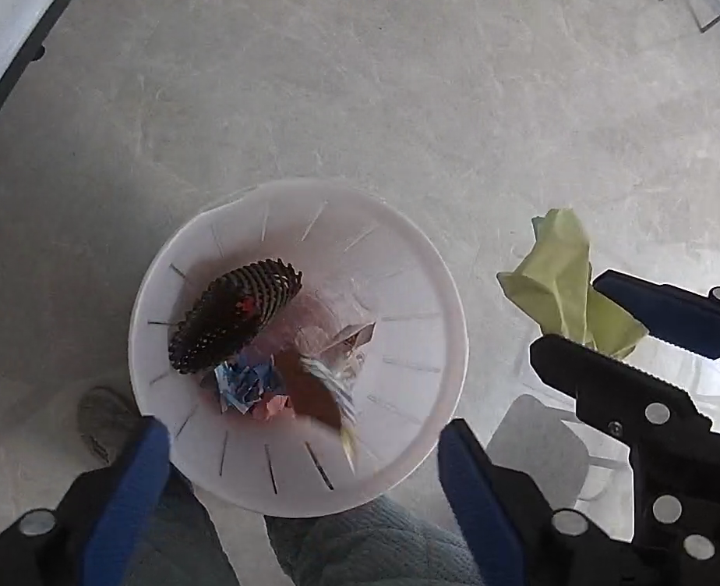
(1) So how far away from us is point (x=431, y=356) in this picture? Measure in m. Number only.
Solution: 0.388
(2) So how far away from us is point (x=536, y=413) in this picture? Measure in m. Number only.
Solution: 1.000
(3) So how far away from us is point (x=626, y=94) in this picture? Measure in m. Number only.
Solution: 1.128
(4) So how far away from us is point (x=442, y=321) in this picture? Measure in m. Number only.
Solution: 0.379
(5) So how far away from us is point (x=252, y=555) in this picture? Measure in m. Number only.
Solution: 0.808
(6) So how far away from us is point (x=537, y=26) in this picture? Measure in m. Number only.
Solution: 1.038
